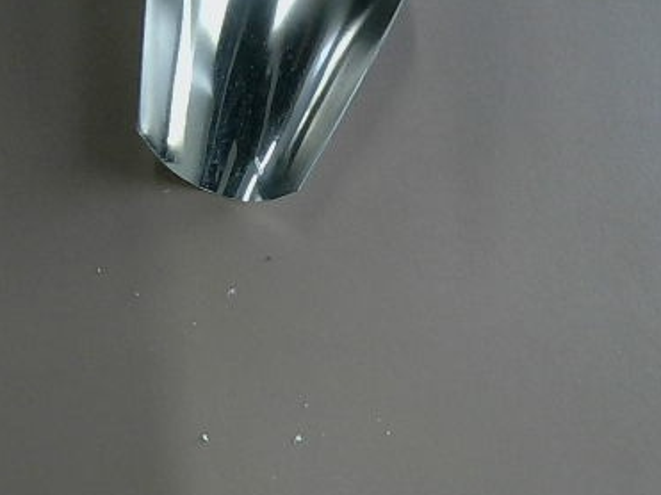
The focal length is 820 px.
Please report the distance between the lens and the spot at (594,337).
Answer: Around 34.7 centimetres.
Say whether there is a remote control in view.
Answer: No, there is no remote control in view.
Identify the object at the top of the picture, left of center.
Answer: It is a shiny, curved metal piece that looks like a scoop.
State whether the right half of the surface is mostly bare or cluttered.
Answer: Mostly bare
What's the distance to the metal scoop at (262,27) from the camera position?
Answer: The depth is 32.3 centimetres.
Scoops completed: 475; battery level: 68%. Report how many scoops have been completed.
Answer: 475 scoops have been completed.
